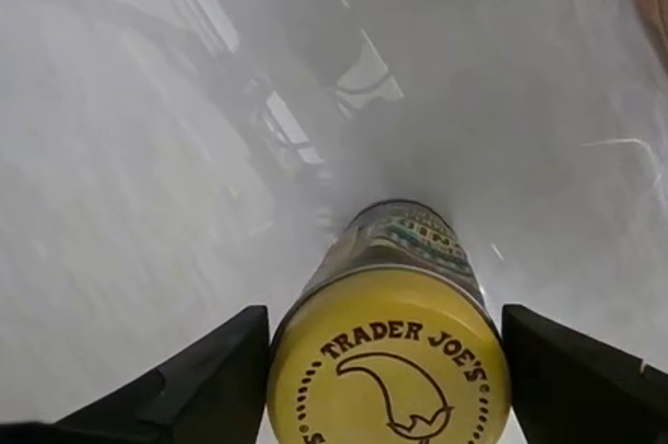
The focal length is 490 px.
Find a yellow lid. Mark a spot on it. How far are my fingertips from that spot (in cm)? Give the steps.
Where the fingertips would meet: pixel (392, 325), depth ≈ 10.9 cm
Yellow lid: pixel (389, 388), depth ≈ 9.4 cm
Forward = object depth − fingertip depth = 9.4 − 10.9 = -1.5 cm
Right of the fingertips ≈ -0.2 cm
Down from the fingertips ≈ 1.0 cm
Total distance = √(forward² + right² + down²) = √((-1.5)² + (-0.2)² + 1.0²) = 1.8 cm
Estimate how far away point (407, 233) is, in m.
0.14
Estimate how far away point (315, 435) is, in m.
0.10
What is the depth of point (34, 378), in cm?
24.6
